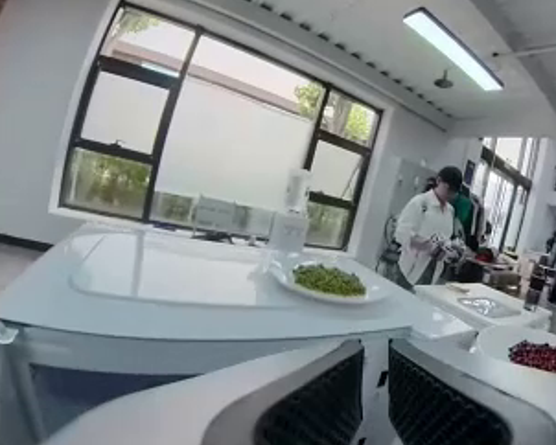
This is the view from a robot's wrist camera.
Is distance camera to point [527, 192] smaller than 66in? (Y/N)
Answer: N
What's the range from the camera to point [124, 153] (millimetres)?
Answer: About 2922mm
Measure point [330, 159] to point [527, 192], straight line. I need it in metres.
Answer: About 4.332m
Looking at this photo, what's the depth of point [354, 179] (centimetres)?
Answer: About 391.5cm
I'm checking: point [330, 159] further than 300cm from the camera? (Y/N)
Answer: Y
